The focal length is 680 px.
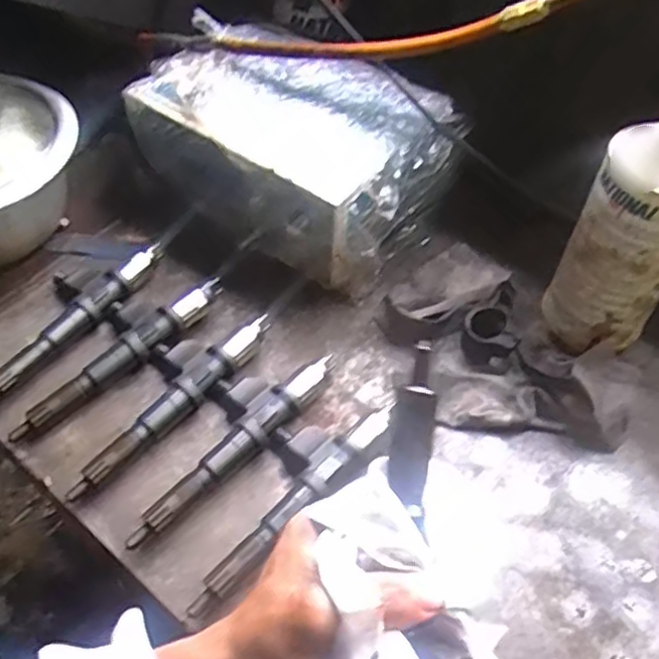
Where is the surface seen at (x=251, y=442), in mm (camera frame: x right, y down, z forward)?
(-59, 86, 513)

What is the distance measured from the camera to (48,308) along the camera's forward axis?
617 millimetres

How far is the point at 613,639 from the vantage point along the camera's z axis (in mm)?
451

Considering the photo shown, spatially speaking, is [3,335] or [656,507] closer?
[656,507]

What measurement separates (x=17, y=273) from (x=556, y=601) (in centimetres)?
54.1

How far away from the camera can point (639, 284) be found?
1.690 feet

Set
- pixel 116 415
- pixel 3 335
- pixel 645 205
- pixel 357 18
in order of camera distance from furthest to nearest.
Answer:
pixel 357 18, pixel 3 335, pixel 116 415, pixel 645 205

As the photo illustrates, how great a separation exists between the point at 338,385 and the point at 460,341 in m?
0.12

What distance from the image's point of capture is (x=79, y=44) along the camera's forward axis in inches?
29.02

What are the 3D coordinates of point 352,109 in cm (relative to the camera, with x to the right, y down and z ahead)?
(2.1, -20.3, 62.3)

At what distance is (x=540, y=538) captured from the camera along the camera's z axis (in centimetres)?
49.0

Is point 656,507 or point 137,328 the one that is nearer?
point 656,507

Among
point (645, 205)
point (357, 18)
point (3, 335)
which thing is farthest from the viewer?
point (357, 18)

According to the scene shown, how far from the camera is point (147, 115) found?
630 millimetres

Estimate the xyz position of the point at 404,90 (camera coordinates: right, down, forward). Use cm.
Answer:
(7.1, -22.6, 64.0)

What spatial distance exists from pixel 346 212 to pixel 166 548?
0.972ft

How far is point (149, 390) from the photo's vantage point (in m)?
0.57

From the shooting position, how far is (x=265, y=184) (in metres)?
0.59

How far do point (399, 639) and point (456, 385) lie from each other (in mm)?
304

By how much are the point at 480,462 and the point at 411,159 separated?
0.27m

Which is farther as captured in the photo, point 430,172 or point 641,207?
point 430,172

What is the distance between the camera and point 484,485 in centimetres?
51.6

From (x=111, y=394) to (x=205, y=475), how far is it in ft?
0.38
